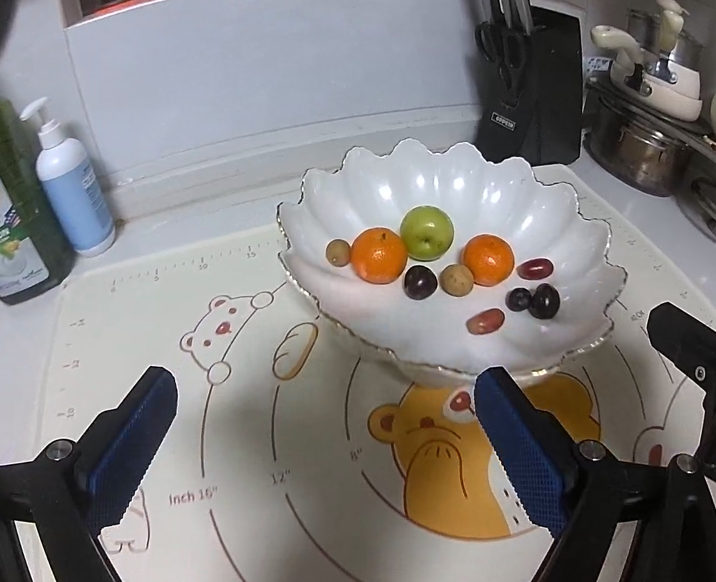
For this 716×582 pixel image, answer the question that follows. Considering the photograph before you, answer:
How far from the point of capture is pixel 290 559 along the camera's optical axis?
183 millimetres

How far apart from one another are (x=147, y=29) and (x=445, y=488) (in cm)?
47.9

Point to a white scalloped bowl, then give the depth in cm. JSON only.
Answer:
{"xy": [549, 239], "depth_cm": 34.3}

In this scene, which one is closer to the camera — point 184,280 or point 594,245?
point 594,245

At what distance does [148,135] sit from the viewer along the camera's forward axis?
36.5 cm

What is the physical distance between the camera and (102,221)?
0.346m

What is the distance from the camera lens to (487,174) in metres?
0.379

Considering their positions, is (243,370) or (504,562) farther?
(243,370)

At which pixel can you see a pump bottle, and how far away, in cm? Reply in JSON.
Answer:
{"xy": [71, 189], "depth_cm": 29.5}

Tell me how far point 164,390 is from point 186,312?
0.235 m

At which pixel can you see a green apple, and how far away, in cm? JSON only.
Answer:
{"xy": [427, 233], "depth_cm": 32.0}

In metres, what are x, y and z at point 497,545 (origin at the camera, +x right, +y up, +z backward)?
(0.088, -0.156, -0.187)

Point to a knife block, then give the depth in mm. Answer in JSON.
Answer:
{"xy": [534, 89], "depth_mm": 390}

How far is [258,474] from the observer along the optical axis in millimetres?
221

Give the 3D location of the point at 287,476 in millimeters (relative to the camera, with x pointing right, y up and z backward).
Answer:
(-42, -118, -221)

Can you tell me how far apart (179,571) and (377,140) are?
19.73 inches

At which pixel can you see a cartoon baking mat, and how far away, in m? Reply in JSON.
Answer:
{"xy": [205, 464], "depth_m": 0.221}

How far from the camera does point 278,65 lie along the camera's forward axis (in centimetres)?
37.5

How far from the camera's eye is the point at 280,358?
284 millimetres

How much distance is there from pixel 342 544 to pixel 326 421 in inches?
3.38

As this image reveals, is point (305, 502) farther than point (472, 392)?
No

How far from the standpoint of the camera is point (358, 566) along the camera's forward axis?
182 mm
